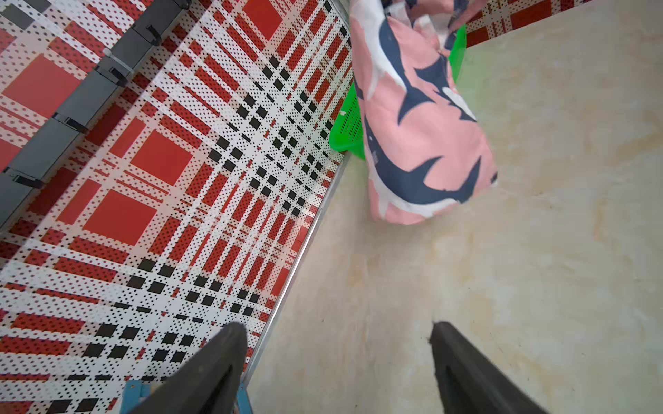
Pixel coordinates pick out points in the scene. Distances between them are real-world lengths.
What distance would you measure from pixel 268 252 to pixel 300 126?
32.4cm

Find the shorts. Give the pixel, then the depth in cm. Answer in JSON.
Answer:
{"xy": [419, 125], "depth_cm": 23.2}

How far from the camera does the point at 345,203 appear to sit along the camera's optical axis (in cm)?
57.0

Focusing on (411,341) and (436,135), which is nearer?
(436,135)

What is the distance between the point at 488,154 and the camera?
0.256 meters

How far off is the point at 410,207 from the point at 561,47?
41.6 centimetres

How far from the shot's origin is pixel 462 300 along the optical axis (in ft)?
1.020

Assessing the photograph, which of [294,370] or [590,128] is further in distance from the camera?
[294,370]

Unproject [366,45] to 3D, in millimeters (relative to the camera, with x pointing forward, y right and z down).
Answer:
(225, 31, -145)

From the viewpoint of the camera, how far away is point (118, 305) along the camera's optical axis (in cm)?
40.6

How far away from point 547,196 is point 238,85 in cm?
57.9

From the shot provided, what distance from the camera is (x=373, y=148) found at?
0.856 ft

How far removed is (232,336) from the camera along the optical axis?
0.086 meters

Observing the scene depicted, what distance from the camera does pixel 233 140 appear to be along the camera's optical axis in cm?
51.2

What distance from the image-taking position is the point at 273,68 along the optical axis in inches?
21.77

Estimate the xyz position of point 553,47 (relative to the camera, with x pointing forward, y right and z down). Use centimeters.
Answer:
(40.0, 37.9, -25.5)

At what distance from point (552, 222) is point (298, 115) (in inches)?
21.42

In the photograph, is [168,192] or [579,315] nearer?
[579,315]
